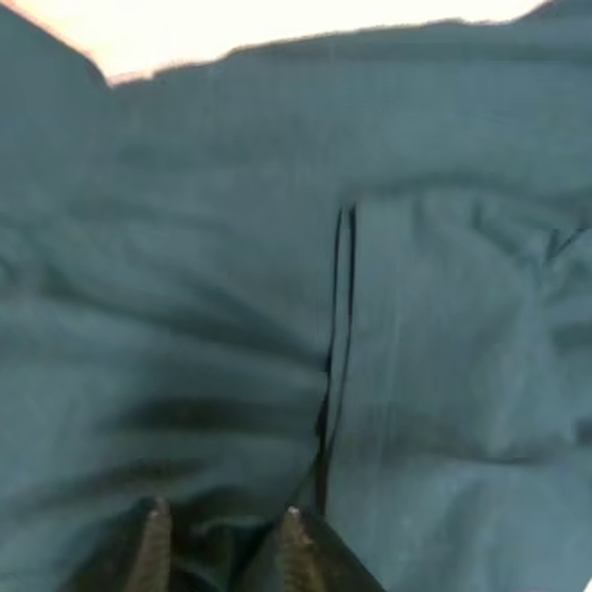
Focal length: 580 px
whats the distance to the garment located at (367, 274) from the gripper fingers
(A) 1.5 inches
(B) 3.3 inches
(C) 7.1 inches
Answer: (C)
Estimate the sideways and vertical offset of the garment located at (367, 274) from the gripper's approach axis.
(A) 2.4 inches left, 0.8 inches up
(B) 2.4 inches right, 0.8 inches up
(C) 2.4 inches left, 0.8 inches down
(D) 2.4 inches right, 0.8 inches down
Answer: (D)
